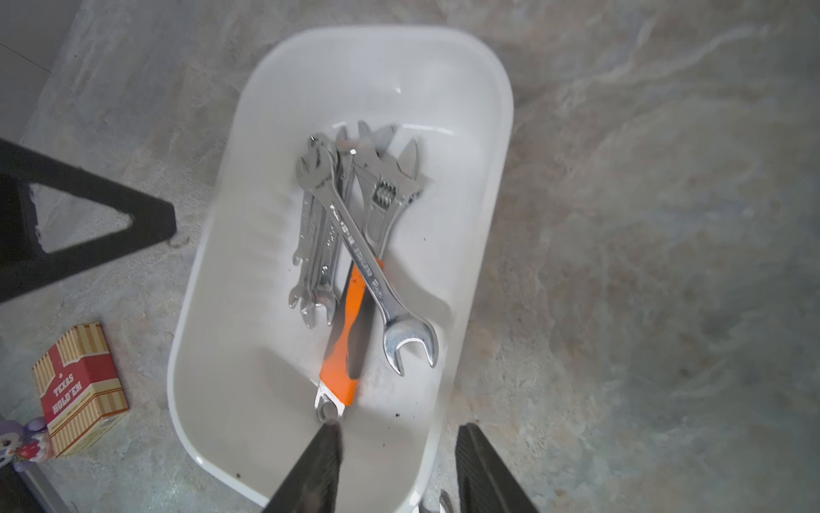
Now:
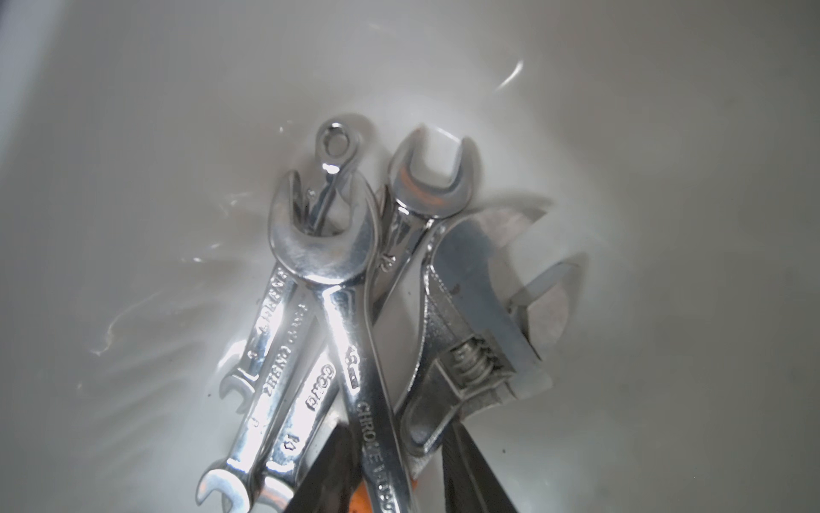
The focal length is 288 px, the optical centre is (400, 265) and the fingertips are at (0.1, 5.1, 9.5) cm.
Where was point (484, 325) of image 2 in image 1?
[381, 173]
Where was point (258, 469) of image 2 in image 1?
[313, 287]
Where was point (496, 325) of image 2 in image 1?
[385, 169]
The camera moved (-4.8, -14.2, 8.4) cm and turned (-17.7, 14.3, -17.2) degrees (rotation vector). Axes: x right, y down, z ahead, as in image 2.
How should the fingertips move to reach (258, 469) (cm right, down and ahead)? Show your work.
Same point in image 1: (313, 287)
Lens distortion: small
Corrected for the turn = (313, 287) rotated by (17.7, -14.3, 17.2) degrees = (232, 151)
Parallax in y = 151 - 469 = -318 px
Pixels from centre = 151 - 265 = -114 px
Depth = (focal length × move down - pixels from centre × move ahead) / parallax = (288 × (-14.2) - (-114) × 8.4) / (-318) = (-4089.6 - (-957.6)) / (-318) = -3132 / (-318) = 9.8 cm
Right of the camera ≈ -4.9 cm
Down from the camera ≈ 6.5 cm
From the fingertips = (right, down, depth) - fingertips = (-4.9, 6.5, 9.8) - (0.1, 5.1, 9.5) = (-5.0, 1.4, 0.3) cm
Would closing now pinch that exact spot? maybe
